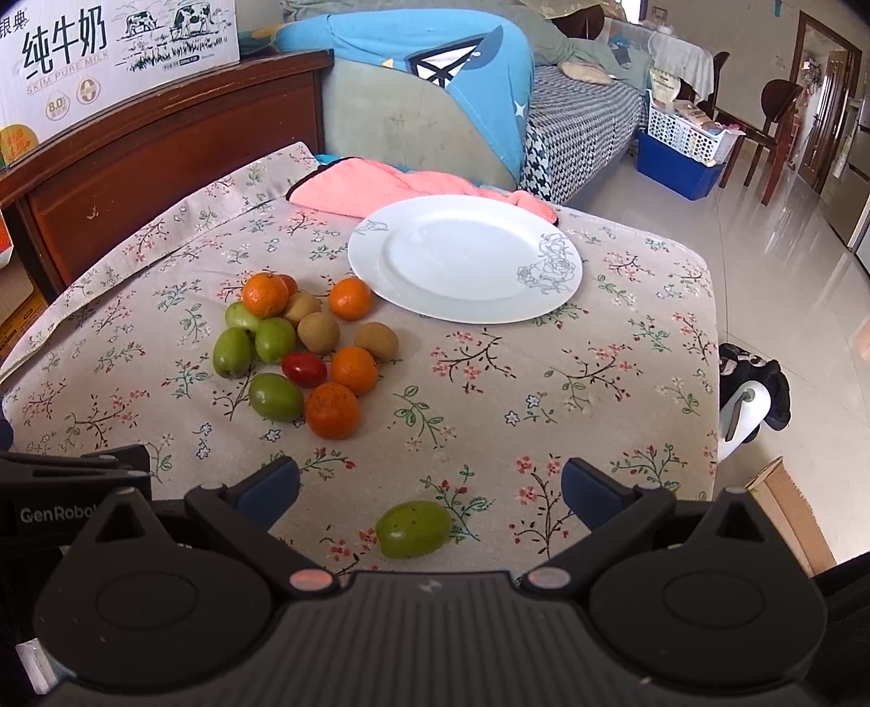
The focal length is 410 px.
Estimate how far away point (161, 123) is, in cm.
31.5
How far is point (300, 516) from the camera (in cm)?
19.5
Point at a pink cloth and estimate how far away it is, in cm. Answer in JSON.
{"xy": [358, 187], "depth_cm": 41.0}
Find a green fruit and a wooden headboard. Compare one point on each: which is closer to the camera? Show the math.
Green fruit: pixel (276, 398), depth ≈ 22.1 cm
Wooden headboard: pixel (131, 168), depth ≈ 31.4 cm
Comparison: 22.1 < 31.4
Answer: green fruit
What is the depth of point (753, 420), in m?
0.453
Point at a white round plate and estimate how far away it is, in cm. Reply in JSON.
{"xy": [454, 259], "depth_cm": 34.5}
